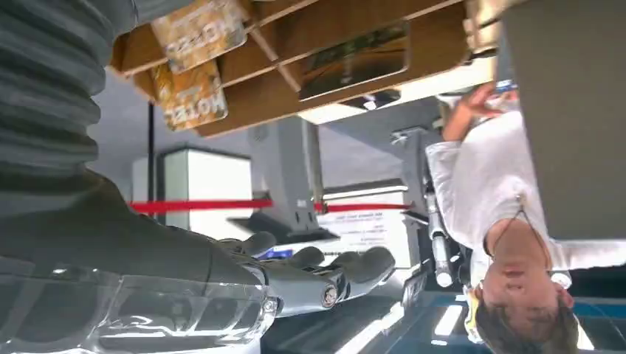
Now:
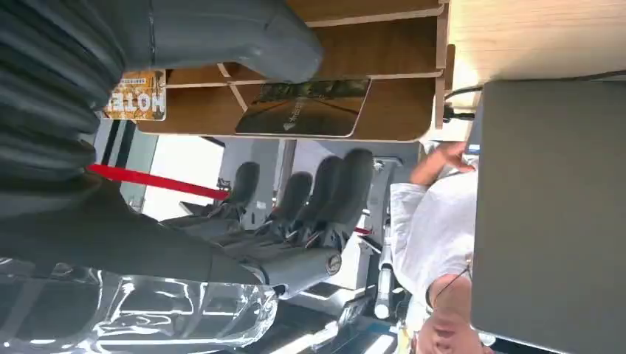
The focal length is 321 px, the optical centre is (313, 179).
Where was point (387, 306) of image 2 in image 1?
[448, 273]
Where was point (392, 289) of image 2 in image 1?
[449, 257]
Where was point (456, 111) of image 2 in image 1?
[477, 51]
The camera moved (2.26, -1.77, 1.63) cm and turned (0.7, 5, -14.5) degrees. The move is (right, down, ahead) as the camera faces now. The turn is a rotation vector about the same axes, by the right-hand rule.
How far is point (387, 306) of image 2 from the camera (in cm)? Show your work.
Match in image 1: (448, 273)
Lens distortion: small
Corrected for the turn = (448, 273) rotated by (-0.7, -5, 14.5) degrees = (390, 301)
Disparity in y = 301 - 306 = -5 px, too small to triangulate
Depth by eye: about 191.4 cm
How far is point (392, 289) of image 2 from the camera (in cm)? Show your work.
Match in image 1: (449, 257)
Lens distortion: small
Corrected for the turn = (449, 257) rotated by (-0.7, -5, 14.5) degrees = (394, 286)
Disparity in y = 286 - 289 = -3 px, too small to triangulate
Depth by eye: about 194.5 cm
